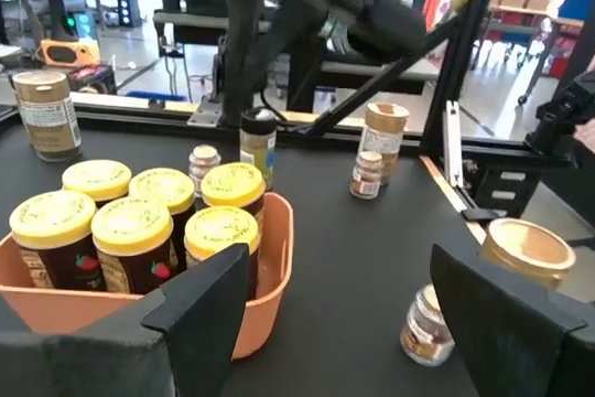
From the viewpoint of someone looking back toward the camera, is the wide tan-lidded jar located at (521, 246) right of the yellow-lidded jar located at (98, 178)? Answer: No
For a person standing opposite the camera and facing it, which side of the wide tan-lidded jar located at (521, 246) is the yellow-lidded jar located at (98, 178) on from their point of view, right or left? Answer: Right
